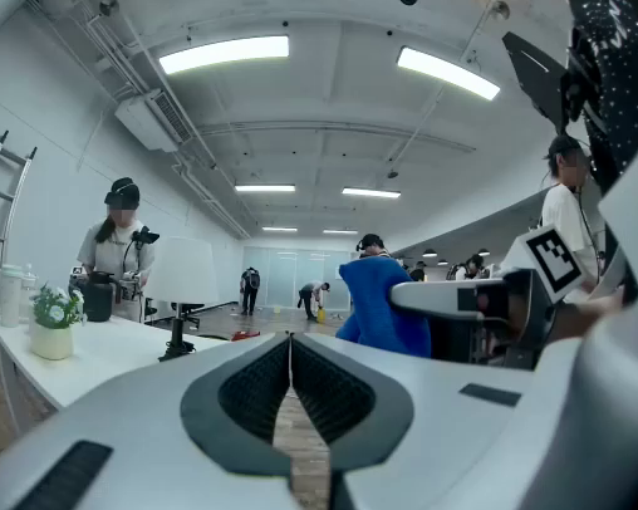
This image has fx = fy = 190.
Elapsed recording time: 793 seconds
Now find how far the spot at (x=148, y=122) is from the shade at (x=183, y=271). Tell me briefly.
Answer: About 2.74 meters apart.
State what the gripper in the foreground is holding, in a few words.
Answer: Nothing; it's empty.
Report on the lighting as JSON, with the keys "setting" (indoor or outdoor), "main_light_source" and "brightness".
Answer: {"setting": "indoor", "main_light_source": "ceiling lights", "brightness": "bright"}
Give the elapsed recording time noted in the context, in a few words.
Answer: 793 seconds
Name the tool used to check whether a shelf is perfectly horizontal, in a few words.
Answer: A spirit level
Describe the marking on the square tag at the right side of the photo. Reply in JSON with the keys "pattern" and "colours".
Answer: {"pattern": "blocky square marker code", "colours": ["black", "white"]}
